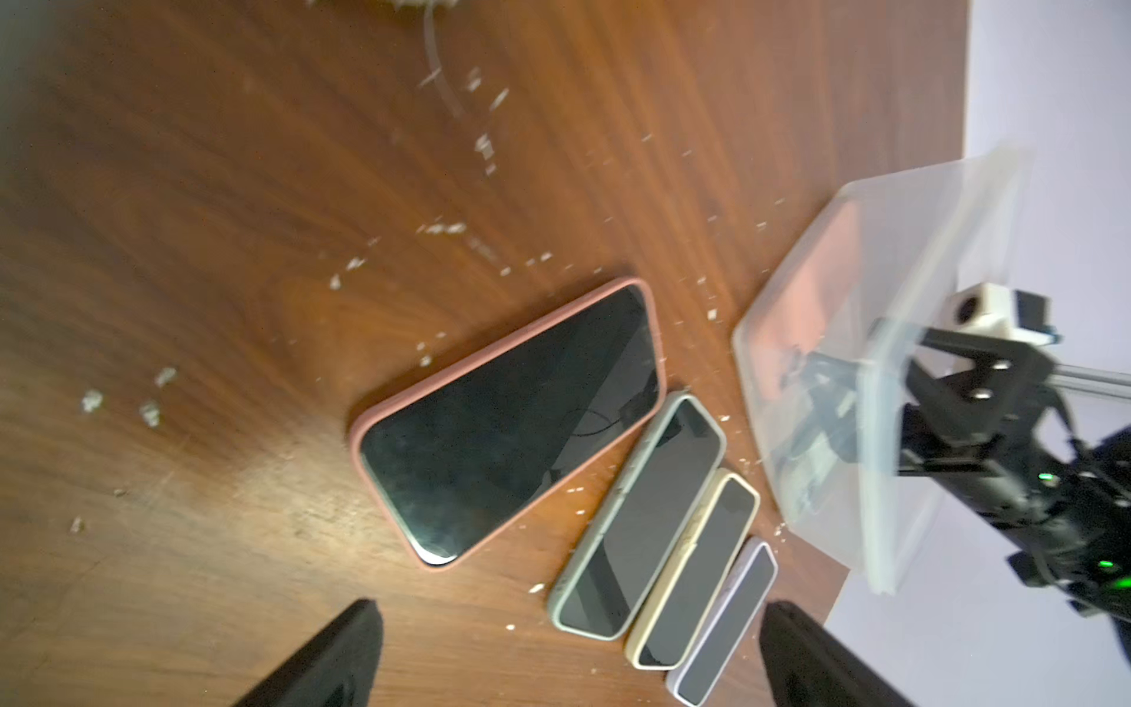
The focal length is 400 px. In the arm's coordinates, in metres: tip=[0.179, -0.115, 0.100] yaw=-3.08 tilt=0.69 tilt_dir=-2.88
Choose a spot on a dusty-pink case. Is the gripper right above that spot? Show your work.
Dusty-pink case: pixel (507, 422)
Where the gripper would land: (434, 455)
Error right in the image: about 0.032 m
Error up in the image: about 0.004 m
Image right, in the arm's axes = (cos(yaw), sin(yaw)) = (cos(-3.08), sin(-3.08)) = (-0.998, -0.062)
Image up, in the arm's axes = (-sin(yaw), cos(yaw)) = (0.062, -0.998)
Move = error right * image right + error up * image up = 0.032 * (-0.998, -0.062) + 0.004 * (0.062, -0.998) = (-0.032, -0.006) m
Target = tip + move = (0.179, -0.115) + (-0.032, -0.006) = (0.147, -0.121) m
Distance to move = sqrt((-0.032)^2 + (-0.006)^2) = 0.033 m
Lined up (within 0.02 m)? 0.033 >= 0.02, so no
